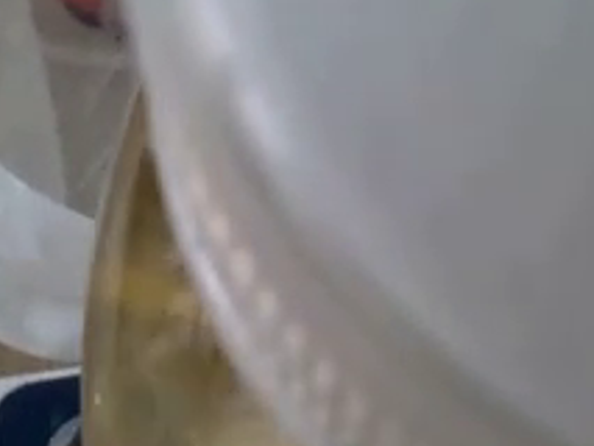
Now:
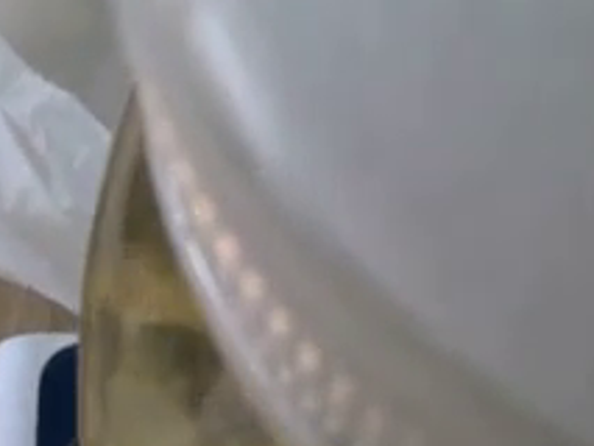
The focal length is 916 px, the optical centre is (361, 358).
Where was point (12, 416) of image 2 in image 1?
out of view
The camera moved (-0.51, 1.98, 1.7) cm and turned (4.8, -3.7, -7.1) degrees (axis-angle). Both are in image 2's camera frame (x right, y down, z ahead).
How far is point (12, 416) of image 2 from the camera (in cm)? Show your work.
Match in image 1: out of view, so can't triangulate
Depth by eye ≈ 20.8 cm
